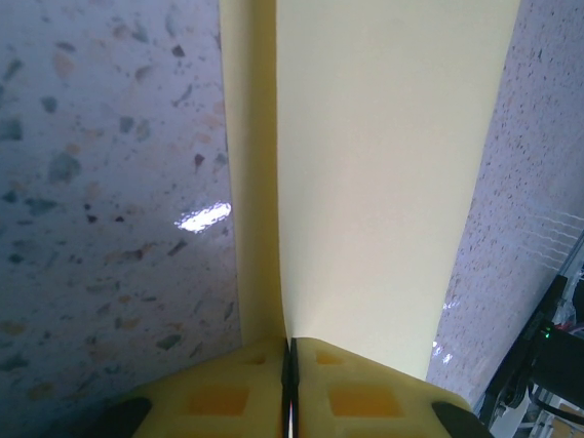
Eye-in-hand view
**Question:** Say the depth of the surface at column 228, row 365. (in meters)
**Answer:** The camera is 0.074 meters from the surface at column 228, row 365.

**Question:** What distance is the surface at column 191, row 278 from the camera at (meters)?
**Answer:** It's roughly 0.067 meters from the lens.

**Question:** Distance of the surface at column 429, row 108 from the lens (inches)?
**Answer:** 4.2 inches, roughly.

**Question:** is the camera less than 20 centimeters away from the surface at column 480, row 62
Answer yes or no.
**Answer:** Yes.

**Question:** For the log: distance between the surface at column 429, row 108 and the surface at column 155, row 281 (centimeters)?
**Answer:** Roughly 8.3 centimeters in a straight line.

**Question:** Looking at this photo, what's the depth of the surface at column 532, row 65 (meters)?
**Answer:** Close to 0.157 meters.

